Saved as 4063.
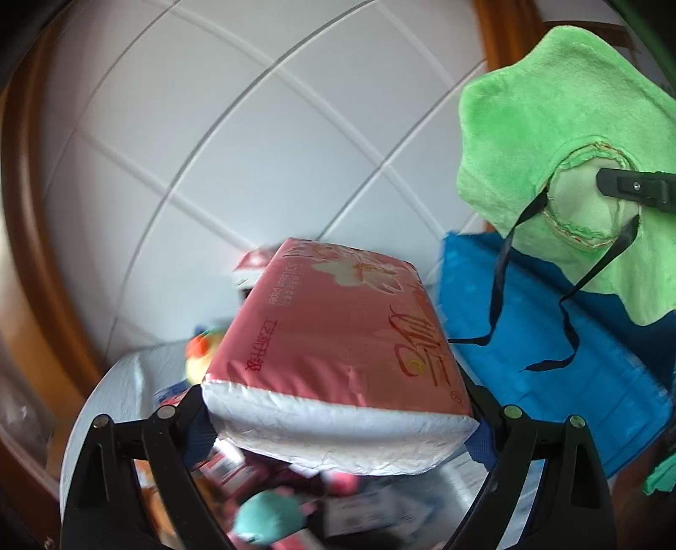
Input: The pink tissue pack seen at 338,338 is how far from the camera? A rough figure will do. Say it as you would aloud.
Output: eighty-seven millimetres
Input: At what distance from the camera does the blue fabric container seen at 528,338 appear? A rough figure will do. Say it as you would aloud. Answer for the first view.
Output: three hundred twenty millimetres
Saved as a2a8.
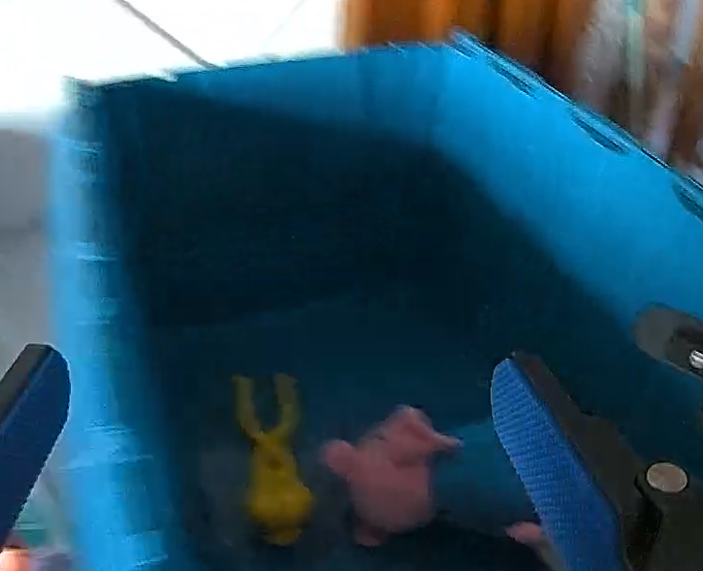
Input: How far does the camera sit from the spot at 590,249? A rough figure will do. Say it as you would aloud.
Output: four hundred seventy millimetres
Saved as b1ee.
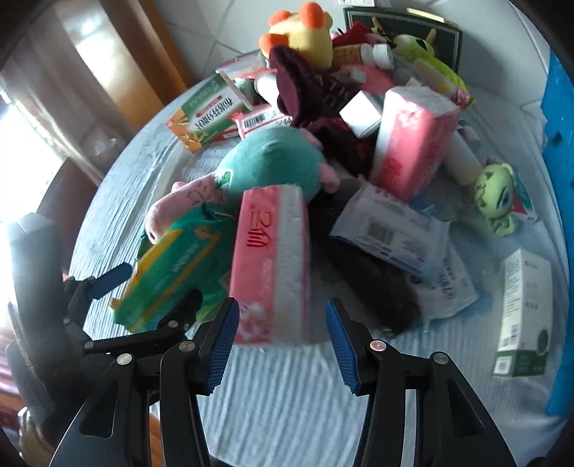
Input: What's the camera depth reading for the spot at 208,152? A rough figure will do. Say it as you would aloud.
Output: three hundred fifty-three millimetres
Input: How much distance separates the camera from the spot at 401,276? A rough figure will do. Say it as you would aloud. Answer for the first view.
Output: one hundred thirty-eight millimetres
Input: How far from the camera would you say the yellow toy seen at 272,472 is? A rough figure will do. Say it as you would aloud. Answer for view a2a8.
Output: four hundred eighty-eight millimetres
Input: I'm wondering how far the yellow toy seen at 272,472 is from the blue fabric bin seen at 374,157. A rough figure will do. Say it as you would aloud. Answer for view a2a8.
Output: three hundred thirty-eight millimetres
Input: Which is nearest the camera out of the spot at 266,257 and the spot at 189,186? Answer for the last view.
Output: the spot at 266,257
